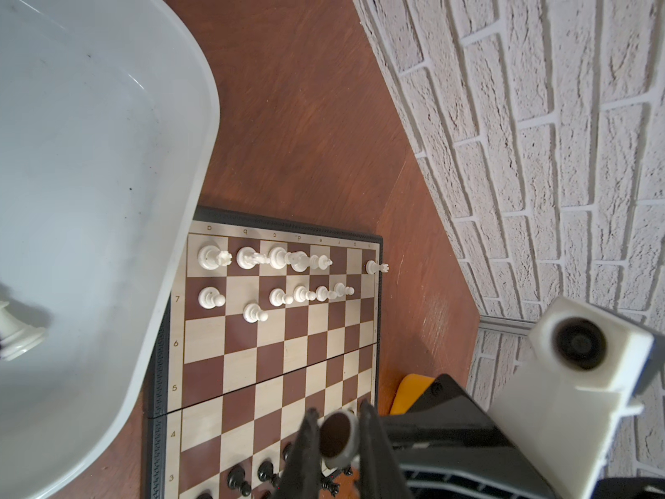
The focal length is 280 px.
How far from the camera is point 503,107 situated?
16.15 inches

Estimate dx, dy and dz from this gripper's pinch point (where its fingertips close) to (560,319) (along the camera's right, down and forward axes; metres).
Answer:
(0.107, -0.023, 0.037)

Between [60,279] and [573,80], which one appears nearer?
[60,279]

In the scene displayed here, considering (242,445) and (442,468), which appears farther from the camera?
(242,445)

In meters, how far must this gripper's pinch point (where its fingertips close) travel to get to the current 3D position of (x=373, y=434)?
0.020

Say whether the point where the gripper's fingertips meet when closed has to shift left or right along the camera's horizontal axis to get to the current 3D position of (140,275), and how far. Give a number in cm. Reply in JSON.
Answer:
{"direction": "left", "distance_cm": 12.6}

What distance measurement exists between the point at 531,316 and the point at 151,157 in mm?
921

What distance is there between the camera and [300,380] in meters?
0.300

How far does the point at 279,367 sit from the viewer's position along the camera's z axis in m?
0.280

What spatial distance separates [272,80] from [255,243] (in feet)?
0.524

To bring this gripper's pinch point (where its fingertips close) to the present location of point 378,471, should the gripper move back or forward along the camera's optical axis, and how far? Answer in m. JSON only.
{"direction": "back", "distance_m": 0.028}

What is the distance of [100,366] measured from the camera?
0.176 metres

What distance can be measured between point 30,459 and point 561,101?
588mm

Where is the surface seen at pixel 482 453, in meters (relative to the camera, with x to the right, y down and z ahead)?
(0.063, 0.080, 0.112)

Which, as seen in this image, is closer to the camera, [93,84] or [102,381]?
[102,381]

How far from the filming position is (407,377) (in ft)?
1.602

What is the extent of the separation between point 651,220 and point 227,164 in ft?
2.078

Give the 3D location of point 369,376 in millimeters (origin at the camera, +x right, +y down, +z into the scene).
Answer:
(53, 170, 392)

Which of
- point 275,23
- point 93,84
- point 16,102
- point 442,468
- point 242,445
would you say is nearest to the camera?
point 442,468

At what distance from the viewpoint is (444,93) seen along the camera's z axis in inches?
17.00

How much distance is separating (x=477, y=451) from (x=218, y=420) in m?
0.207

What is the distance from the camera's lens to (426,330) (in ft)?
1.867

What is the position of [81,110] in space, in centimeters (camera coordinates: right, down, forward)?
(-15.9, -8.2, 18.6)

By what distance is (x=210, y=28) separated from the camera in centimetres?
24.9

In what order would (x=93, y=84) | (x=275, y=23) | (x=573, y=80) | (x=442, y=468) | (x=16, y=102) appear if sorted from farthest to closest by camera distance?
(x=573, y=80)
(x=275, y=23)
(x=93, y=84)
(x=16, y=102)
(x=442, y=468)

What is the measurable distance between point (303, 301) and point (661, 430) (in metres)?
0.817

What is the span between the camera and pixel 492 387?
763 mm
